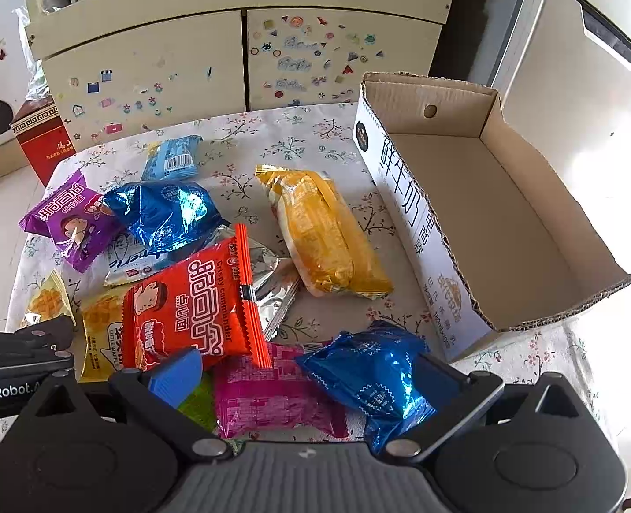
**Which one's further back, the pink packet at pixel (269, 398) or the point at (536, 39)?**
Farther: the point at (536, 39)

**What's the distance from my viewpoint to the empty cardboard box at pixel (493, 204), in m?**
That's 0.327 m.

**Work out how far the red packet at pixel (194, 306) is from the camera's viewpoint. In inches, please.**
Somewhere near 7.3 in.

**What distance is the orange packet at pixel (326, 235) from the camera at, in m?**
0.235 m from the camera.

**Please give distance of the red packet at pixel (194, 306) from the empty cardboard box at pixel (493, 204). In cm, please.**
Around 32.0 cm, point to point.

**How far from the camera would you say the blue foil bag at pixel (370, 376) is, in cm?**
I'd say 16.6 cm.

